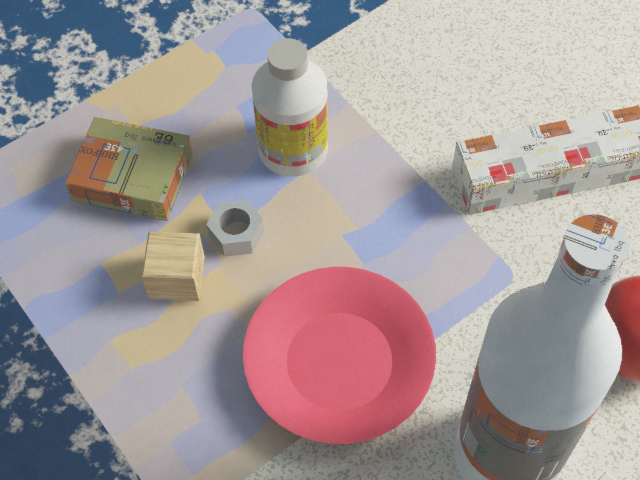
Please compare the nut near (231,215) and the bottle near (545,362) and say which is nearer to the camera.
Answer:
the bottle
Which is further into the scene, the plate near (339,355) or the spot at pixel (79,97)?
Answer:
the spot at pixel (79,97)
Is the spot at pixel (576,131) in excess of 0.66 m from the lens?
Answer:
yes
Is the spot at pixel (26,406) more in the foreground than the spot at pixel (264,122)?
Answer:
no
The spot at pixel (97,159) — depth?
Answer:
0.853 m
Give the 3D distance separating the bottle near (545,362) and the plate near (339,355).
Answer:
0.255 m
Distance between the spot at pixel (264,122) and the nut near (231,215) please
Answer:
0.080 m
the depth at the spot at pixel (407,369)?
Answer:
0.775 m
